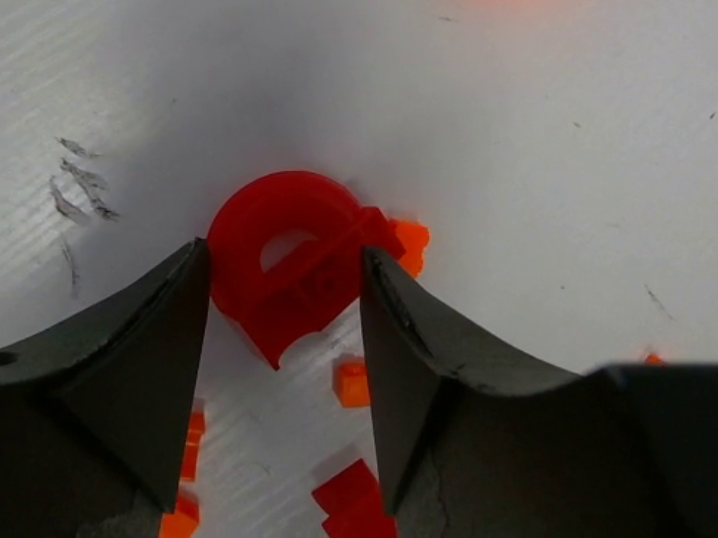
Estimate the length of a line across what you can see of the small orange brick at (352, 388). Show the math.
Actual size ≈ 1.3 cm
Edges: (352, 360), (352, 407)
Apparent size = 407 - 360 = 47 px
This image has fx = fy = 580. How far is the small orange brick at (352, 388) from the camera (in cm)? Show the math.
Distance from the camera = focal length × actual size / apparent size = 580 × 1.3 / 47 = 16.0 cm
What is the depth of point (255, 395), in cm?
17.0
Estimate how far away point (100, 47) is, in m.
0.15
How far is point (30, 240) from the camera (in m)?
0.15
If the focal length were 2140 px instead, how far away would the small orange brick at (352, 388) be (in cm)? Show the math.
Distance from the camera = focal length × actual size / apparent size = 2140 × 1.3 / 47 = 59.2 cm
